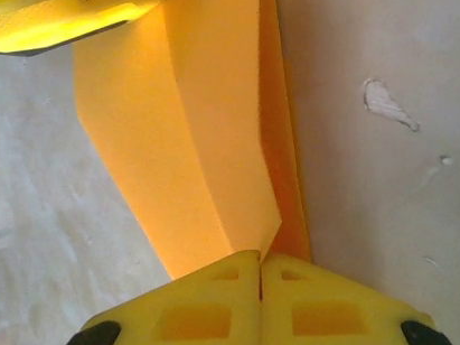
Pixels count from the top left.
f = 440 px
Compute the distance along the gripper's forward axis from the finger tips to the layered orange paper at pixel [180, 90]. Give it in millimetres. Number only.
39

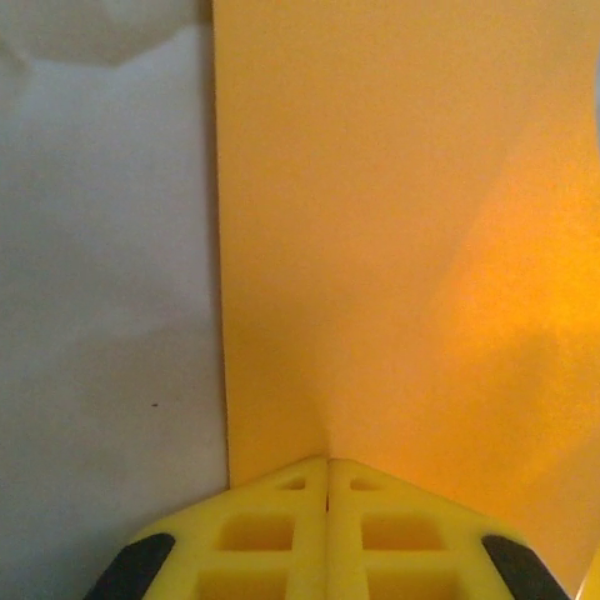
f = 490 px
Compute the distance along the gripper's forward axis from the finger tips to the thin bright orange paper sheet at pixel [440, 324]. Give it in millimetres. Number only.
21

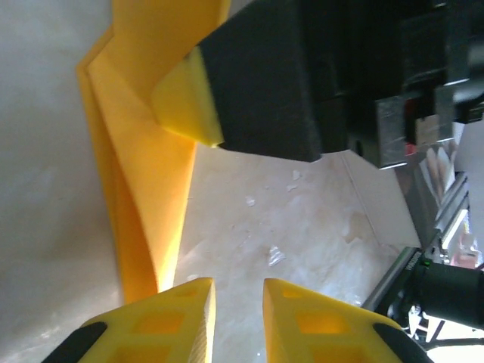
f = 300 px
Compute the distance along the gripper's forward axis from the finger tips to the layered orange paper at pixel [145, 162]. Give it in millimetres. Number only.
53

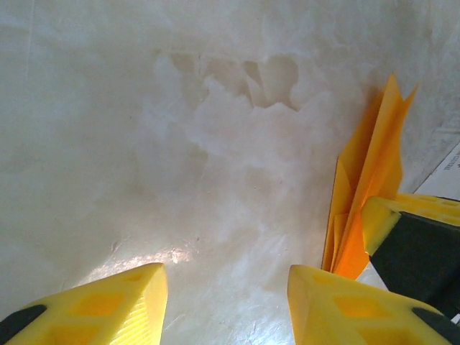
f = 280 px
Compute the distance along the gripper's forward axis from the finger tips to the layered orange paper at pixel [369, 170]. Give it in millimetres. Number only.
121

